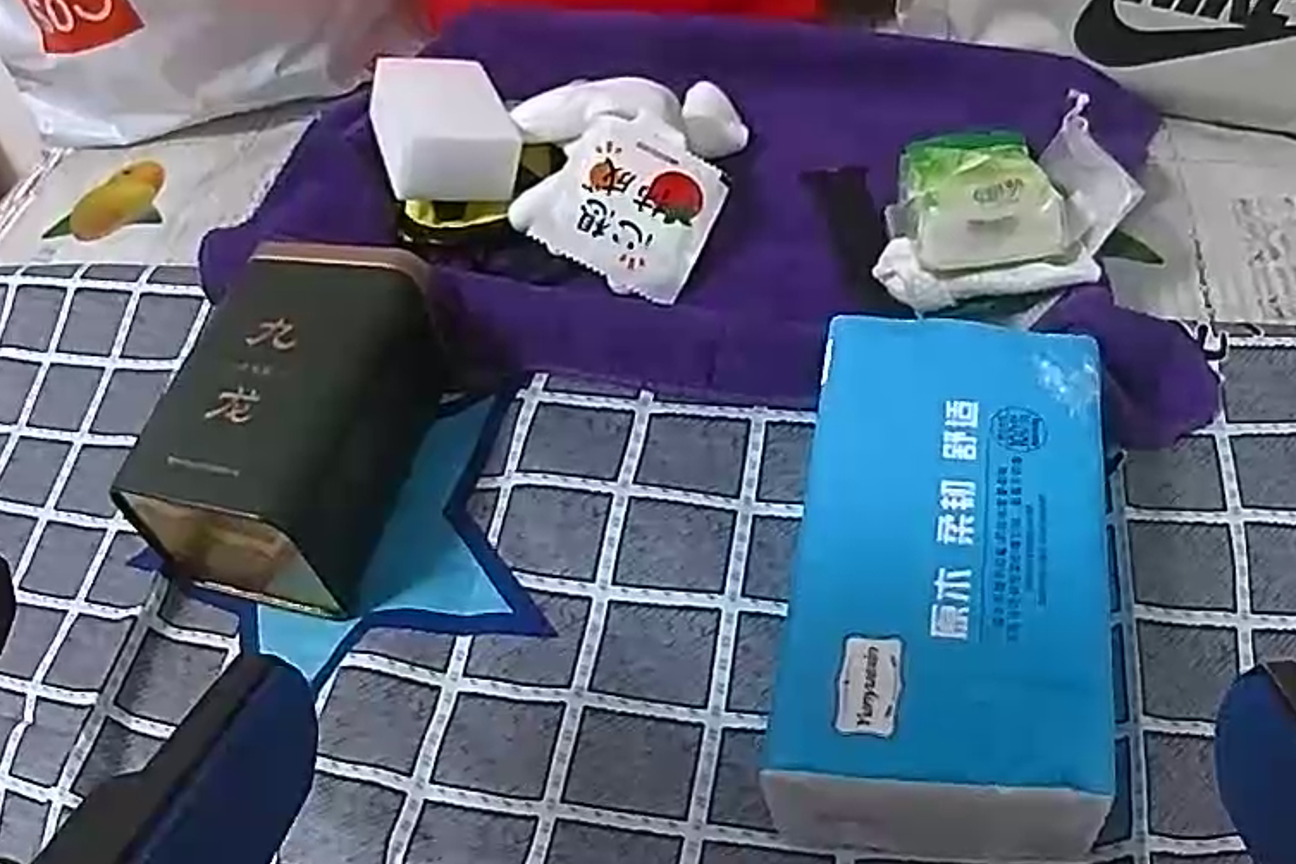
Input: To stretch a string straight from the camera to one object, which needs the shorter string, the white sponge block at (x=444, y=133) or the blue tissue pack at (x=940, y=668)? Format: JSON
Output: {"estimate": "the blue tissue pack"}
Input: If one person said the blue tissue pack at (x=940, y=668) is left of the white sponge block at (x=444, y=133) and another said the white sponge block at (x=444, y=133) is left of the blue tissue pack at (x=940, y=668), which claim would be wrong, the second claim or the first claim? Format: JSON
Output: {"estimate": "the first claim"}
Input: Which way should I push the blue tissue pack at (x=940, y=668) to get it farther from the white sponge block at (x=444, y=133): left or right, from the camera's view? Format: JSON
Output: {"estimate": "right"}
